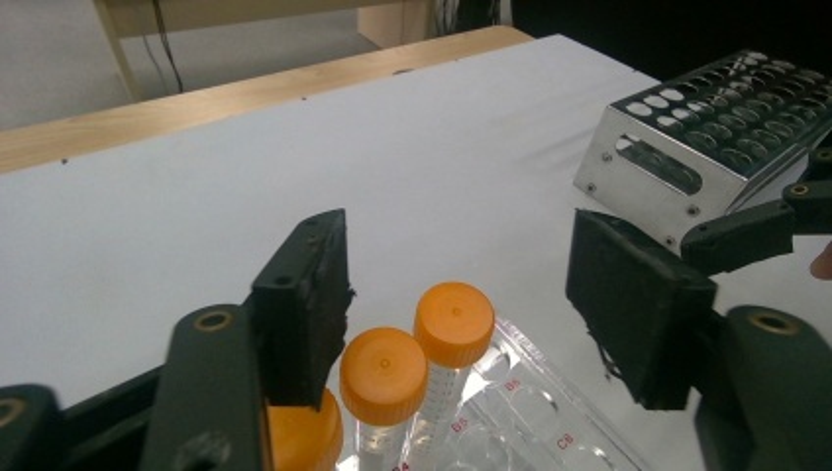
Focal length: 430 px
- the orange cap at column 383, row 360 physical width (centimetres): 1.9
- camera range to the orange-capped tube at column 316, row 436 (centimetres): 7.6
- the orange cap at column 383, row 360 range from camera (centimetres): 9.9
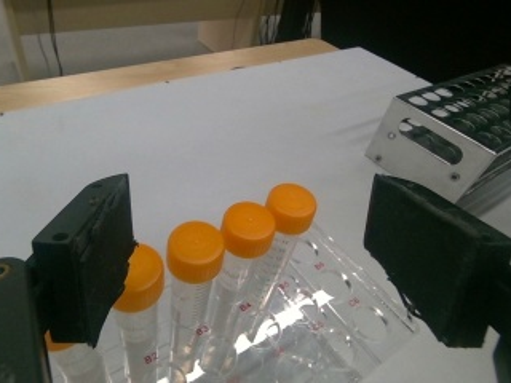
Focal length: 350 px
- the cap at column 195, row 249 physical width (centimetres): 1.9
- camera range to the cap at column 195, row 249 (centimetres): 12.1
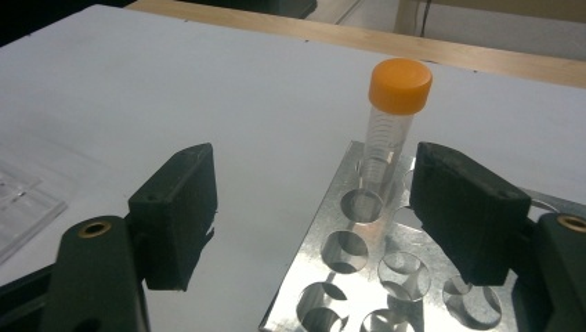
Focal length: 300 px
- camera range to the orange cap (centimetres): 10.4
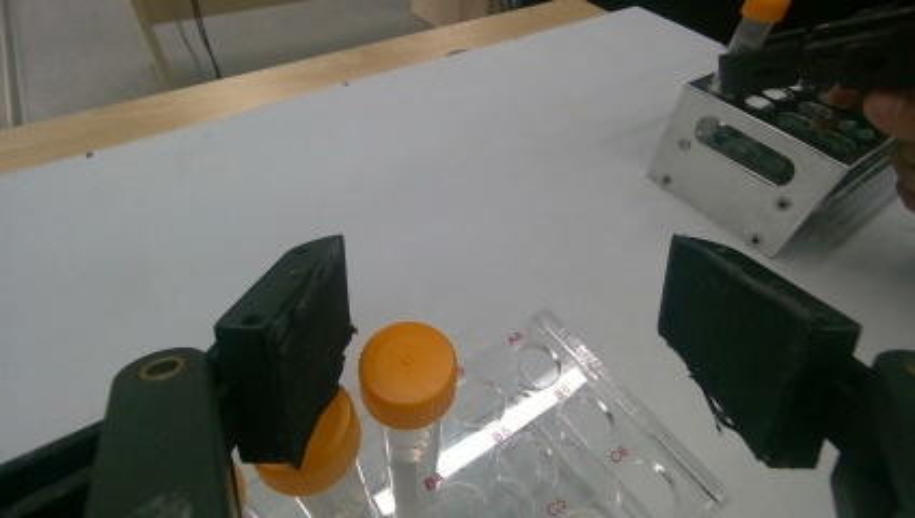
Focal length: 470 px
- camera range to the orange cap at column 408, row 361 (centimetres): 9.8
